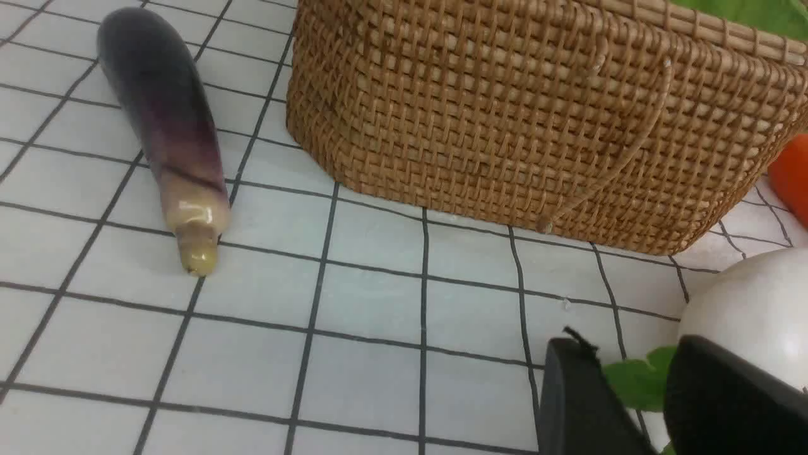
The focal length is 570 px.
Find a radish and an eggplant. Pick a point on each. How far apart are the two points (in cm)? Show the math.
Radish: pixel (751, 310), depth ≈ 24.1 cm
Eggplant: pixel (164, 126), depth ≈ 25.8 cm
Difference in the image plane ≈ 26.6 cm
Depth difference = 25.8 - 24.1 = 1.7 cm
Straight-line distance = √(difference in the image plane² + depth difference²) = √(26.6² + 1.7²) = 26.7 cm
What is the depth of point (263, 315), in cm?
23.0
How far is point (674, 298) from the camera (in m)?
0.300
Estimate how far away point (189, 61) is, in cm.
29.4
